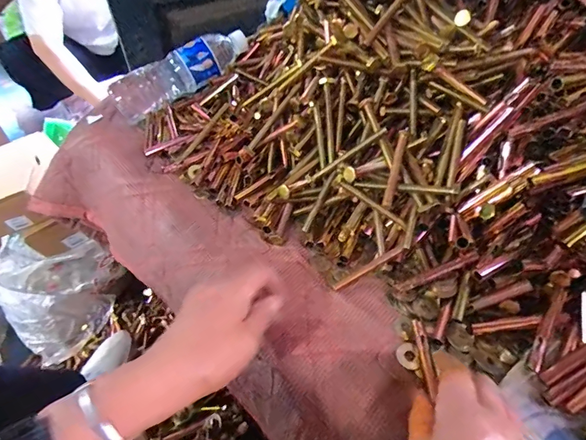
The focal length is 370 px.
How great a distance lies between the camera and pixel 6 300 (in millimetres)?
736

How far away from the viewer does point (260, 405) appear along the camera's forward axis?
1.143 feet

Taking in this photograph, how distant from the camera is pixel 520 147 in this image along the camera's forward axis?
15.11 inches

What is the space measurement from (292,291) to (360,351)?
87 mm

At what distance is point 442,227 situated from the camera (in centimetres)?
42.6

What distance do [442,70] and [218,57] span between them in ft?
1.110

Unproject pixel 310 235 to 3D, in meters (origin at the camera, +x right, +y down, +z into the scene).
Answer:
(0.020, 0.018, 0.427)

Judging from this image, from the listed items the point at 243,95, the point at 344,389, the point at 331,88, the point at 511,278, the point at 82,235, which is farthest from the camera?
the point at 82,235

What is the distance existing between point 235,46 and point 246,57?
0.077 ft

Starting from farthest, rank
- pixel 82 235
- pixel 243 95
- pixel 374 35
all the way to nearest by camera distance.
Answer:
pixel 82 235
pixel 243 95
pixel 374 35

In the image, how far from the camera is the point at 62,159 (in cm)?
57.7

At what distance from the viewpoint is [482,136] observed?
0.393 m

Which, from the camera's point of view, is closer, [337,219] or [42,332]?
[337,219]

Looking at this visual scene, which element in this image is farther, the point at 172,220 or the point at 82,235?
the point at 82,235

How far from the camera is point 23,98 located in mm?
1382

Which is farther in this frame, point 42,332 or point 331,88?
point 42,332

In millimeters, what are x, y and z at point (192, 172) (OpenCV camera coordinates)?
(-131, -62, 485)

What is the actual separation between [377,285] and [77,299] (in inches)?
25.09

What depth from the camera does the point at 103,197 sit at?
0.515 m

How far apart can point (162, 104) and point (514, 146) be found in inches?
18.74

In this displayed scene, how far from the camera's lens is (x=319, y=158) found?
44.7cm

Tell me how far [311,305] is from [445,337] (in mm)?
129

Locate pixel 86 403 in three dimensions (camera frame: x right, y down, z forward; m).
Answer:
(-0.135, 0.120, 0.243)
